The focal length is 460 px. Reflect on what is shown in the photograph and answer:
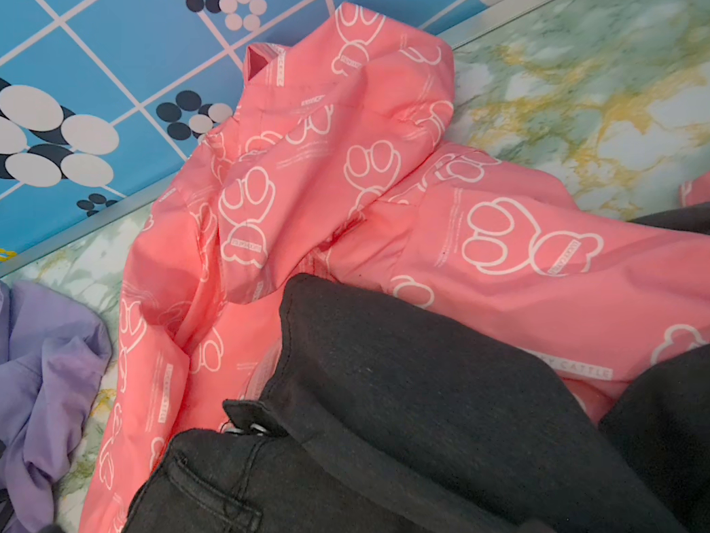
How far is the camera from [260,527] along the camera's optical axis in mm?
220

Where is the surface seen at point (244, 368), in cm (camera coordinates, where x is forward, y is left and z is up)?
(35.7, 8.9, -7.8)

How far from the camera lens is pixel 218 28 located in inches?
14.99

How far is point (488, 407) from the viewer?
0.20m

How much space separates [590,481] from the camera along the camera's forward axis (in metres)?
0.18

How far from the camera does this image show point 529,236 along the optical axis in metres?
0.26

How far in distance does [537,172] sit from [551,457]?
0.16 meters

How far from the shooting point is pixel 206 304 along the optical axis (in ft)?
1.24

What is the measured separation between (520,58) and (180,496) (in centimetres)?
36.8

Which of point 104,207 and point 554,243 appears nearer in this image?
point 554,243

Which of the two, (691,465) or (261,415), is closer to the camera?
(691,465)

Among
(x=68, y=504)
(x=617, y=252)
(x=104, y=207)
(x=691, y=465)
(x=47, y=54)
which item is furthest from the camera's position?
(x=104, y=207)

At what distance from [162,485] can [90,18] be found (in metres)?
0.34

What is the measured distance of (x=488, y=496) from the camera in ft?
0.60

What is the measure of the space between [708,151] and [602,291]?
137mm

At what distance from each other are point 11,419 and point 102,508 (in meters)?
0.17

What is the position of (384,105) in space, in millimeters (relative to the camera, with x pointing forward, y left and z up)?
(338, -19, 107)

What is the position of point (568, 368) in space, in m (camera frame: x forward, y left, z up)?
(0.240, -0.101, -0.047)

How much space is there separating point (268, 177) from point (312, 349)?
0.368 ft

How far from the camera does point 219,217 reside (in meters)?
0.29

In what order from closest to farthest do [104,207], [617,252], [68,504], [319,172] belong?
1. [617,252]
2. [319,172]
3. [68,504]
4. [104,207]

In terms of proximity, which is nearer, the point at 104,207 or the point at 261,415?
the point at 261,415

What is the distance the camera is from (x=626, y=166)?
1.060ft
